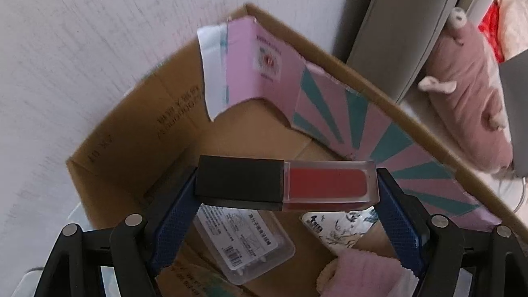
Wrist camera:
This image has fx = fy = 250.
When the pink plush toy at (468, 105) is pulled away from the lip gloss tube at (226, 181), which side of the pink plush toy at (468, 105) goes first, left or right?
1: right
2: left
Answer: 1: right
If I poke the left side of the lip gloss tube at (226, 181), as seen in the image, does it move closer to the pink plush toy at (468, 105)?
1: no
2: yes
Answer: 2: yes
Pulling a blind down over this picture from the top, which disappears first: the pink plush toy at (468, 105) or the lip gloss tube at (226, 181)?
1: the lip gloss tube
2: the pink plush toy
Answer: 2: the pink plush toy
